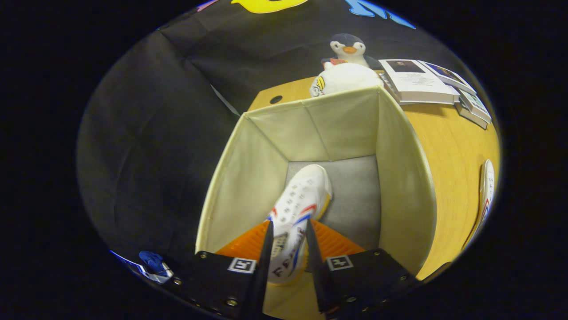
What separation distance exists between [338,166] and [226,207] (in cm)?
21.6

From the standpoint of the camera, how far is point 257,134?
220mm

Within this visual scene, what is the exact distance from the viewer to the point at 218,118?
751mm

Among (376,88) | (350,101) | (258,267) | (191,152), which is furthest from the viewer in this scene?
(191,152)

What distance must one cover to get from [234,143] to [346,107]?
0.492 feet

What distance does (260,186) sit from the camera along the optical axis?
217 mm

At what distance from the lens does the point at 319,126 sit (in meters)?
0.196

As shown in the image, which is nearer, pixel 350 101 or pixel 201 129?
pixel 350 101

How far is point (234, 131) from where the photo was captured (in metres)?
0.178

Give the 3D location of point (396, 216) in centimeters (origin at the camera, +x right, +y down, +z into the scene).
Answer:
(12.0, 6.4, 11.8)

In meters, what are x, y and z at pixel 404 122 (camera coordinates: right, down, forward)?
(0.099, -0.041, 0.088)

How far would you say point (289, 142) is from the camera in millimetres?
248

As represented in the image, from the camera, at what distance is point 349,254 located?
7.1cm

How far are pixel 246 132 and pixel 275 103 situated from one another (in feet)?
1.389

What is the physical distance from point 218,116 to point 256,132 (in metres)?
0.701

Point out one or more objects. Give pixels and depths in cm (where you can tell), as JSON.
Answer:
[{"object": "open cream fabric storage box", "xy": [399, 178], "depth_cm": 12.2}, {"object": "plush penguin", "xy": [348, 49]}]

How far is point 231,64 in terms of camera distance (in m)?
0.549

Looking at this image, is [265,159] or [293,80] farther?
[293,80]
